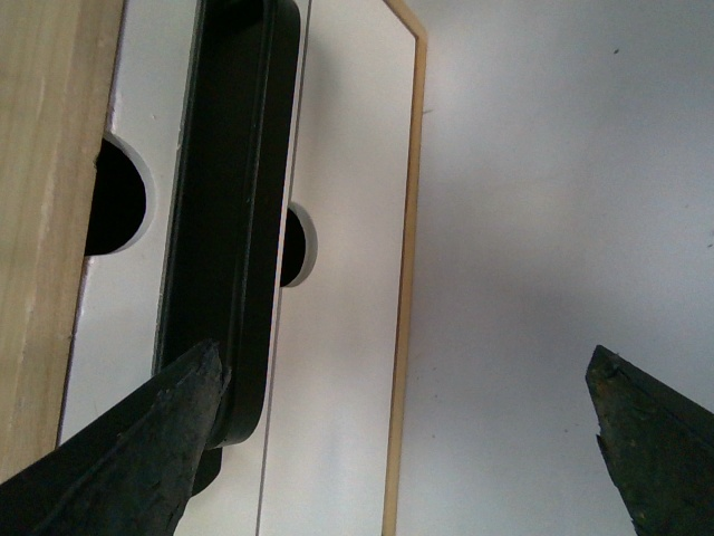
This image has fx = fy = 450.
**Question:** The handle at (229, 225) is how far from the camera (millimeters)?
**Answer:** about 146 mm

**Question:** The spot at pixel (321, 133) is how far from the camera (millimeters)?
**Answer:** about 219 mm

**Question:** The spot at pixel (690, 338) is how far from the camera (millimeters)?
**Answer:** about 200 mm

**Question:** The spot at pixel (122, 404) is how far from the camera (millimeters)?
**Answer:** about 75 mm

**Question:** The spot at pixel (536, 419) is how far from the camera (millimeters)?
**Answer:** about 235 mm

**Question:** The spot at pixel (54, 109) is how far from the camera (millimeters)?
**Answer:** about 133 mm

